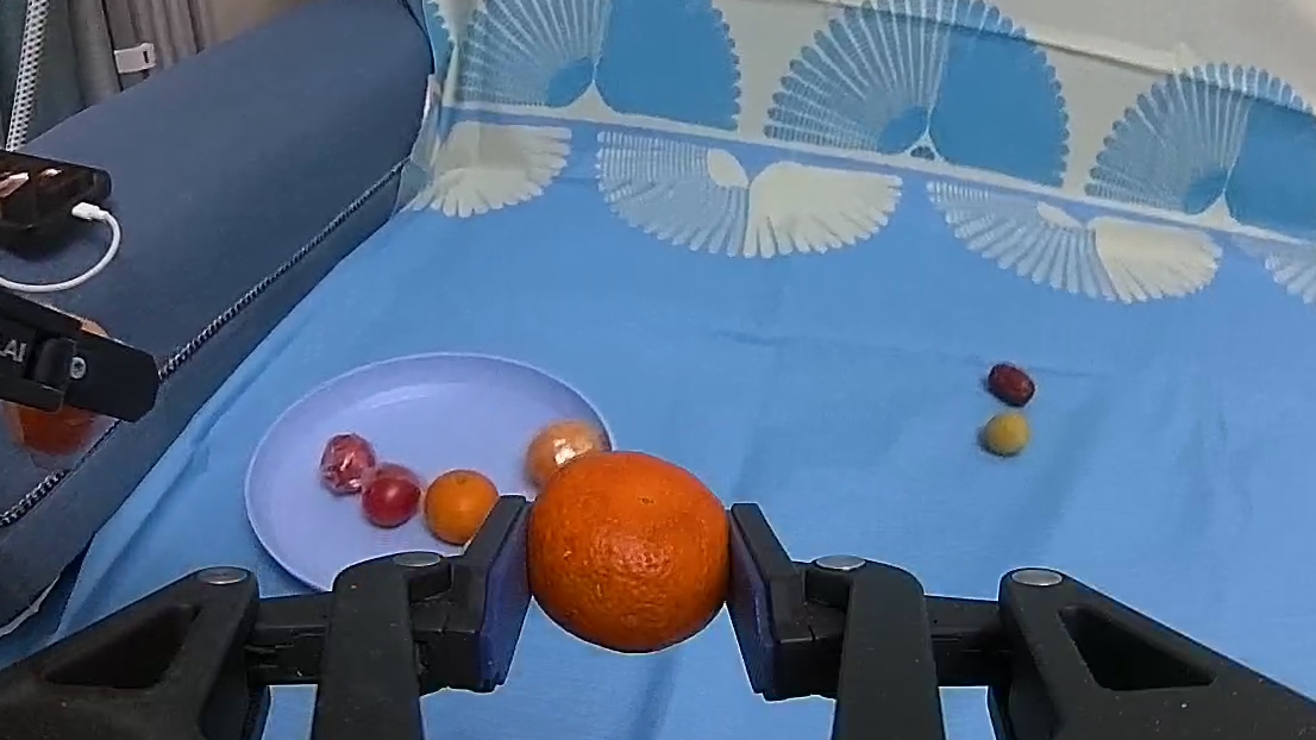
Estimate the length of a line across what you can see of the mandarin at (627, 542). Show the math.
True span: about 3.1 cm
Endpoints: (627, 452), (627, 651)
Span in pixels = 651 - 452 = 199 px
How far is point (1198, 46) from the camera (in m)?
0.666
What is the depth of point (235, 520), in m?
0.439
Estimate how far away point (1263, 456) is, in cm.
46.7
